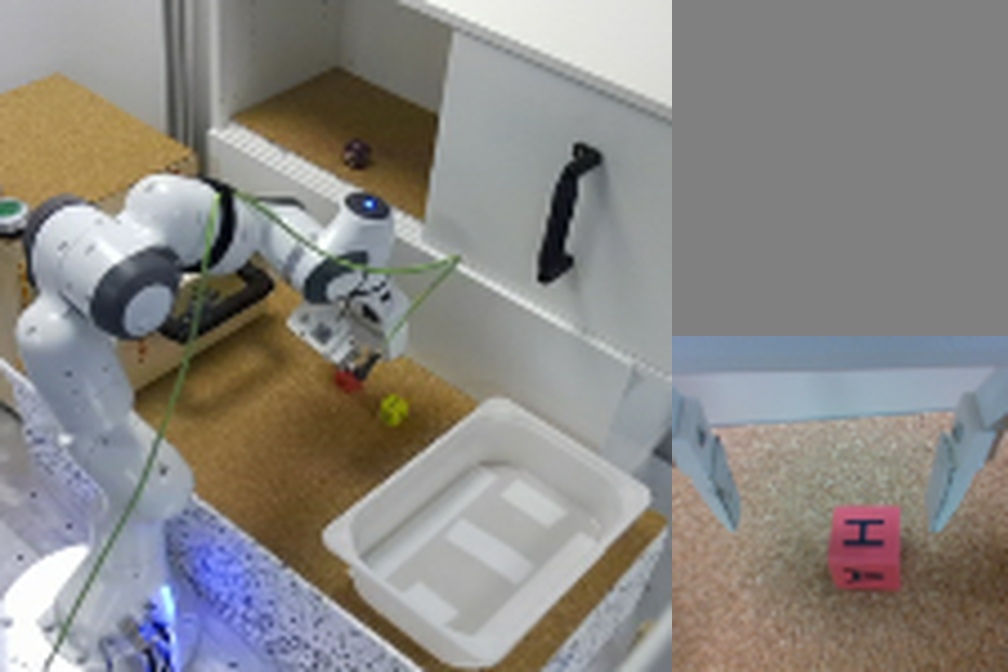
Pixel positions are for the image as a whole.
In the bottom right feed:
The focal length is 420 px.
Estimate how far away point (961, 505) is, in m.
0.259
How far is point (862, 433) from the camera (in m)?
0.306
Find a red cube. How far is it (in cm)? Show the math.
Position in the image: (865, 553)
Endpoints: (864, 505), (864, 585)
Size in the image = 585 − 505 = 80 px
Actual size ≈ 4.2 cm
Depth = focal length × actual size ÷ size in the image = 420 × 4.2 ÷ 80 = 22.1 cm
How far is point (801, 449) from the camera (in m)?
0.303
